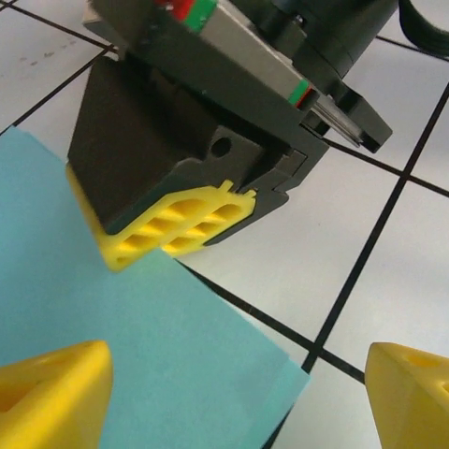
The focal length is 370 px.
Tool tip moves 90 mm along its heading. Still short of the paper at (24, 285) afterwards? No
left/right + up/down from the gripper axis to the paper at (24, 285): 93 mm left, 23 mm down
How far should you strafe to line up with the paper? 93 mm left
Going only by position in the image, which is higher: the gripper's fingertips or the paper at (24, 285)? The paper at (24, 285)
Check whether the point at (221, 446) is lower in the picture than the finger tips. Yes
